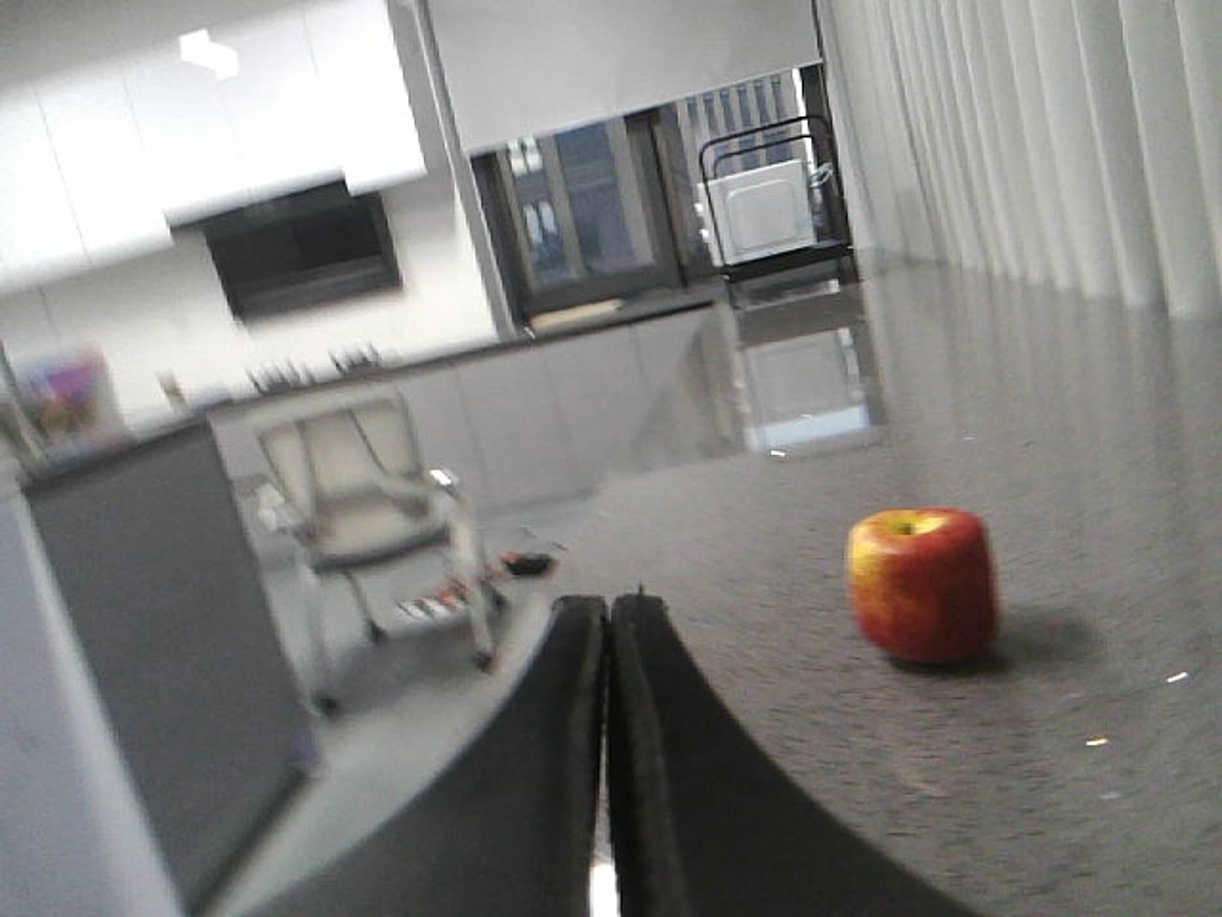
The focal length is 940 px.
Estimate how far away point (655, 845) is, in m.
0.074
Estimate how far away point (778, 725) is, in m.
0.413
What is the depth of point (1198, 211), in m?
1.032
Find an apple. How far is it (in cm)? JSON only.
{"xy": [923, 591], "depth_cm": 41.3}
